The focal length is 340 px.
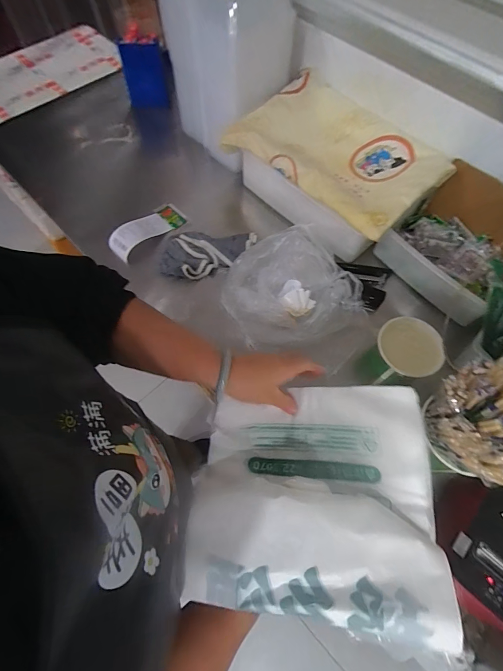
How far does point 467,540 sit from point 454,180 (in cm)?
61.5

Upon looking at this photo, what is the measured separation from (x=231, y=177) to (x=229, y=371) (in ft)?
1.975

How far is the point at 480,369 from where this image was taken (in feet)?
1.269

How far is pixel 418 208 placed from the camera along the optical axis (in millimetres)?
687

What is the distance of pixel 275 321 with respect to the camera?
0.602 meters

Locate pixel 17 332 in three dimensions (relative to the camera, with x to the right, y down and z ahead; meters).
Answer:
(-0.156, -0.002, 0.224)

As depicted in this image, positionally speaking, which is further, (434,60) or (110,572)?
(434,60)

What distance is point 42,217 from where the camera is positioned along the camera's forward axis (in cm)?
105.8

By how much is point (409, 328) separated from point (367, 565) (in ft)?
1.237

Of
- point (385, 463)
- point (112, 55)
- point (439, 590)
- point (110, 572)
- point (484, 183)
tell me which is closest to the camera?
point (110, 572)

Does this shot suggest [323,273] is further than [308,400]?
Yes

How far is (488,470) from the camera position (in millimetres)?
359

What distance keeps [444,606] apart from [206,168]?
2.908 feet

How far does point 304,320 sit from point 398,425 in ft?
0.940

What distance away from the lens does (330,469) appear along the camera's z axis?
39.0 cm

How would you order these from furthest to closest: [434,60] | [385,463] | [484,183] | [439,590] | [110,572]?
[484,183] > [434,60] > [385,463] > [439,590] > [110,572]

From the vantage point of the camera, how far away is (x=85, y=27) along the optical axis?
41.99 inches

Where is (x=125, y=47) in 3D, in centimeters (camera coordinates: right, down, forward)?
(-30.0, -68.6, 80.0)

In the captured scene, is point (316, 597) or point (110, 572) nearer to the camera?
point (110, 572)

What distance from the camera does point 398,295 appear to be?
0.678m

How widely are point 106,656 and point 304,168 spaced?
67.6 centimetres

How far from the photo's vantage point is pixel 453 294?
0.603 metres

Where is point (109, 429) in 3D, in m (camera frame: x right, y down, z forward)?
(-0.109, 0.072, 0.257)
